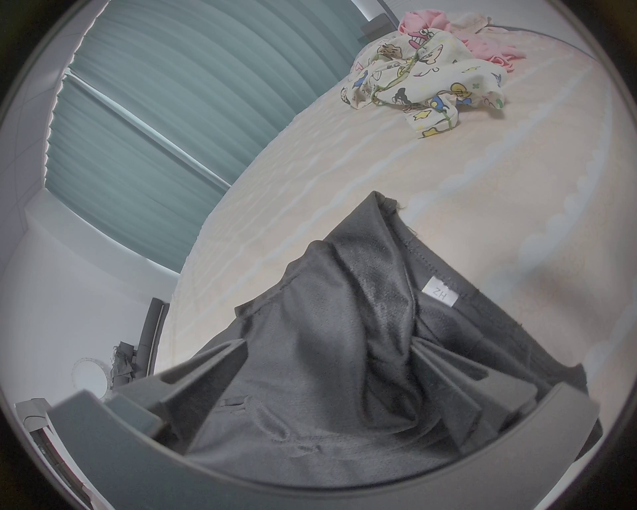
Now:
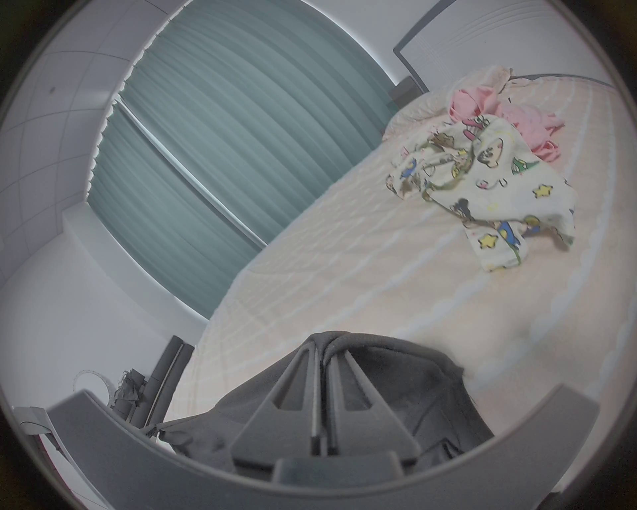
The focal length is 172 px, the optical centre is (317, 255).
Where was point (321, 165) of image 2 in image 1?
[286, 99]
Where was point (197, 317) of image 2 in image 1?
[173, 275]
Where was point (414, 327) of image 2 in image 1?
[352, 187]
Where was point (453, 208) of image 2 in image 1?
[394, 99]
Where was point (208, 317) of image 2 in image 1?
[181, 270]
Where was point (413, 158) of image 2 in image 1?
[365, 70]
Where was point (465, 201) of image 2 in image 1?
[403, 89]
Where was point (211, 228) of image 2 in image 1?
[173, 177]
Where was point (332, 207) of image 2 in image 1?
[294, 132]
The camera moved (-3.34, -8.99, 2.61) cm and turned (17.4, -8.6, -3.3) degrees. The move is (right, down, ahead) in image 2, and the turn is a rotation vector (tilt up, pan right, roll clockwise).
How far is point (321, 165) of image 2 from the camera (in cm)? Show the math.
Same point in image 1: (286, 99)
Lens distortion: too large to triangulate
Estimated depth: about 129.2 cm
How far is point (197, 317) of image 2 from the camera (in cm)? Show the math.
Same point in image 1: (173, 275)
Lens distortion: too large to triangulate
Estimated depth: about 200.1 cm
